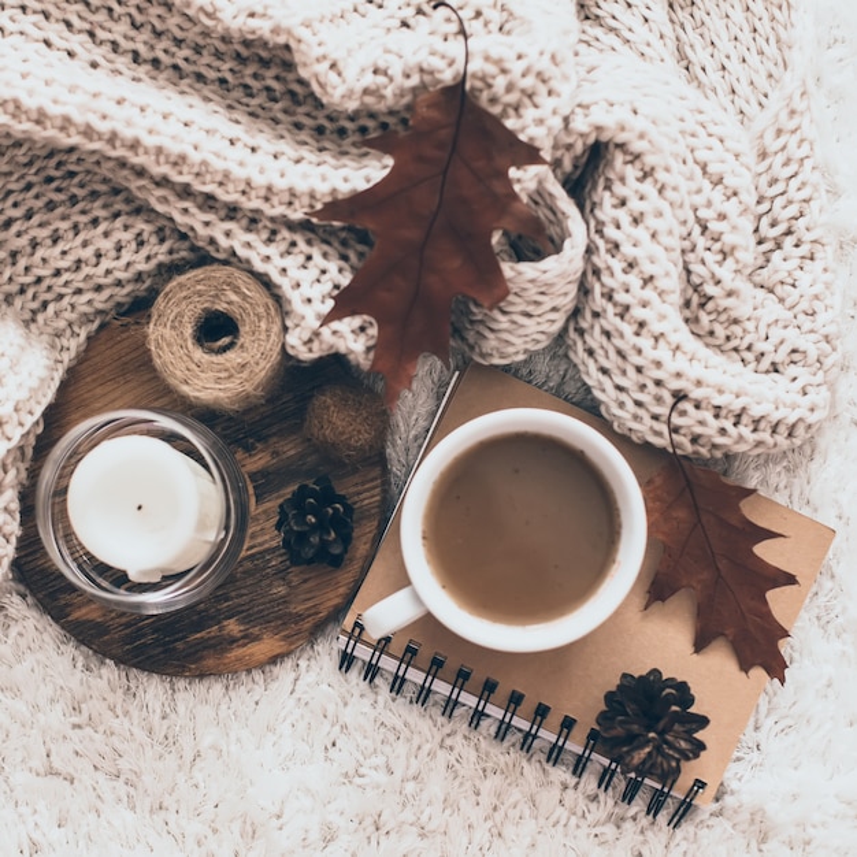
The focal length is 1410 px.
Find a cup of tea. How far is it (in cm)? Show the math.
Location: (516, 531)
Edge pixels: (366, 627), (629, 466)
Size in pixels = sqrt((629 - 366)**2 + (627 - 466)**2) = 308 px
Actual size ~ 13.0 cm
Depth = focal length * actual size / size in pixels = 1410 * 13.0 / 308 = 59.5 cm
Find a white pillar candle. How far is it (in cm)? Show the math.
Location: (144, 507)
Edge pixels: (73, 472), (212, 541)
Size in pixels = sqrt((212 - 73)**2 + (541 - 472)**2) = 155 px
Actual size ~ 6.5 cm
Depth = focal length * actual size / size in pixels = 1410 * 6.5 / 155 = 59.1 cm
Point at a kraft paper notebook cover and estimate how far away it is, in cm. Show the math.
Location: (590, 660)
Edge pixels: (356, 598), (767, 676)
Size in pixels = sqrt((767 - 356)**2 + (676 - 598)**2) = 418 px
Actual size ~ 18.4 cm
Depth = focal length * actual size / size in pixels = 1410 * 18.4 / 418 = 62.1 cm
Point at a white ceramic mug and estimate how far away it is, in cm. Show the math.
Location: (492, 627)
Edge pixels: (366, 627), (629, 468)
Size in pixels = sqrt((629 - 366)**2 + (627 - 468)**2) = 307 px
Actual size ~ 12.7 cm
Depth = focal length * actual size / size in pixels = 1410 * 12.7 / 307 = 58.3 cm
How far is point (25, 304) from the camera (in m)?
0.618
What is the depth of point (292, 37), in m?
0.583
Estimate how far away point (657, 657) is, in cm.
62.0
